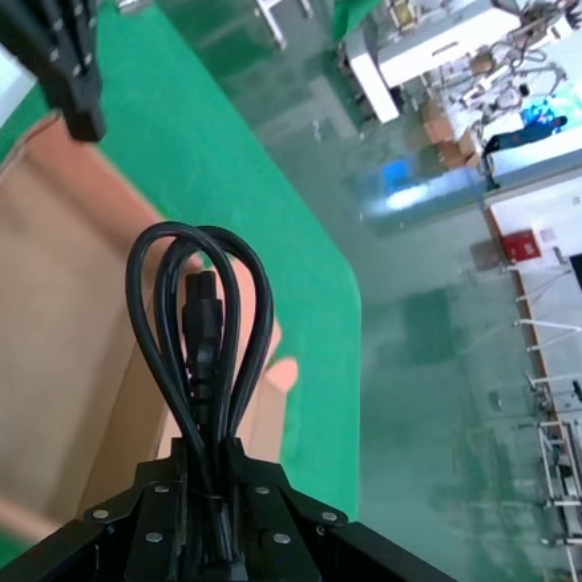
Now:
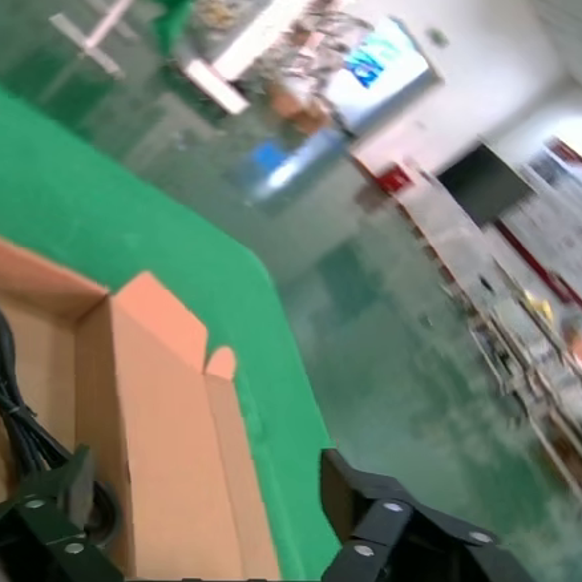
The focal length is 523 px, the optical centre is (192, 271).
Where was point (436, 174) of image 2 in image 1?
[571, 255]
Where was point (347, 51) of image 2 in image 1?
[528, 95]
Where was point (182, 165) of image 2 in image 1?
[310, 154]
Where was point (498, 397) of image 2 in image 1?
[542, 508]
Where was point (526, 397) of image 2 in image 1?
[573, 522]
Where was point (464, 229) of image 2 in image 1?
[578, 325]
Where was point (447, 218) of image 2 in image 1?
[563, 306]
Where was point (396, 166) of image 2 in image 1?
[530, 232]
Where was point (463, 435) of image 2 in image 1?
[486, 528]
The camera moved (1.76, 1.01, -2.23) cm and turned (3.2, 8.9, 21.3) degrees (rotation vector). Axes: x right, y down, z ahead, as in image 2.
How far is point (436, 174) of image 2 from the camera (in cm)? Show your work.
In image 1: (571, 255)
Lens distortion: small
With the camera's turn undone = (571, 255) rotated by (-3.2, -8.9, -21.3) degrees = (436, 174)
Parallax in x = 436 - 436 = 0 px, too small to triangulate
Depth by eye ≈ 656.6 cm
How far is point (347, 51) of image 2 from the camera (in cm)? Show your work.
In image 1: (528, 95)
Lens distortion: small
With the camera's turn undone = (528, 95) rotated by (-3.2, -8.9, -21.3) degrees = (348, 52)
Parallax in x = 348 - 347 = 1 px, too small to triangulate
Depth by eye ≈ 608.7 cm
